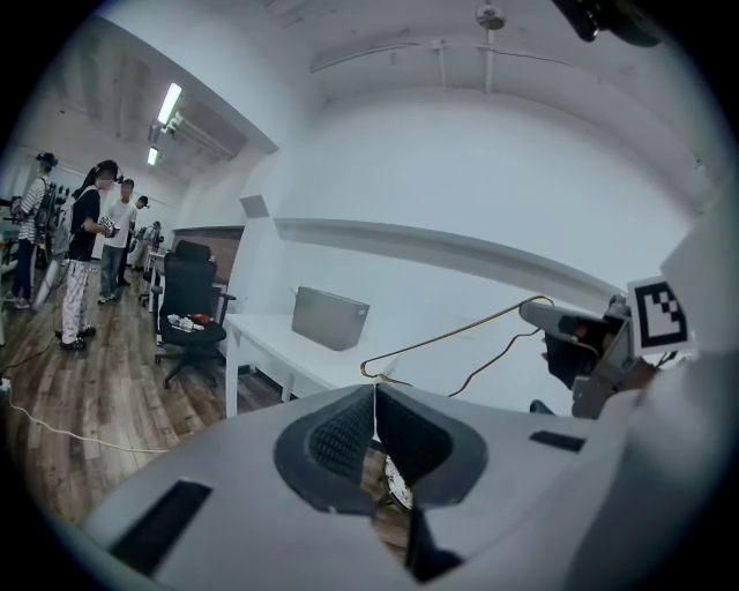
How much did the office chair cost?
I can't tell the chair's price from the photo.
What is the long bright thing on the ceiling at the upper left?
A ceiling light.
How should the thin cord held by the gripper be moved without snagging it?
Keep a light grip and move it slowly, leaving some slack so it doesn't catch or pull tight.
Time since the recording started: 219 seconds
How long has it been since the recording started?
219 seconds.
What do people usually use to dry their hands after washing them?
A towel.
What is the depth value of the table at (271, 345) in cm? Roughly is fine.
61 centimeters
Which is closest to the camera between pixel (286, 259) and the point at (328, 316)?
the point at (328, 316)
